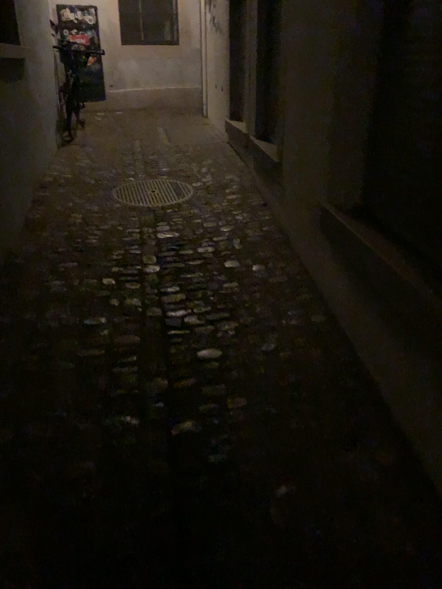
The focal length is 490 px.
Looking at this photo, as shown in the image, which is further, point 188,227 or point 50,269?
point 188,227

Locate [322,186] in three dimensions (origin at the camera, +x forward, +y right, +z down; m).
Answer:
(2.32, 0.49, -0.49)

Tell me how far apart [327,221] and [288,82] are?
1008 mm

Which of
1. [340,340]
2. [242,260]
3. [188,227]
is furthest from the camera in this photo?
[188,227]

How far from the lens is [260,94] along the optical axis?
4.11m

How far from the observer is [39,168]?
424cm

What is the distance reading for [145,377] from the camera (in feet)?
6.42

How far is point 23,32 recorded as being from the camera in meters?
3.72

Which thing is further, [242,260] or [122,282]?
[242,260]

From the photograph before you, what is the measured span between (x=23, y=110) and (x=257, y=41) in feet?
6.55

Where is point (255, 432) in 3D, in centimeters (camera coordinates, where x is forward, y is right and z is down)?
(167, 12, 50)

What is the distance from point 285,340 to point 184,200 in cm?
203

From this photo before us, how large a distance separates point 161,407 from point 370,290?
890 millimetres

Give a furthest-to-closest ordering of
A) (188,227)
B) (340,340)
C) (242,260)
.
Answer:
(188,227) → (242,260) → (340,340)

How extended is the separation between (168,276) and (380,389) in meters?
1.35

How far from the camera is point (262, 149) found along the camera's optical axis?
3.86 m

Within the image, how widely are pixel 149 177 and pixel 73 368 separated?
2.81m

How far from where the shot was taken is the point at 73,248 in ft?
9.85

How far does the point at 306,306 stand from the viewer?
239 cm

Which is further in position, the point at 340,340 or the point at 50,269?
the point at 50,269

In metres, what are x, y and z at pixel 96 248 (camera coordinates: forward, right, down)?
(3.02, -0.76, -0.25)

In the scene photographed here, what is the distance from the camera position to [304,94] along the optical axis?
2574 mm

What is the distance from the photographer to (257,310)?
237cm
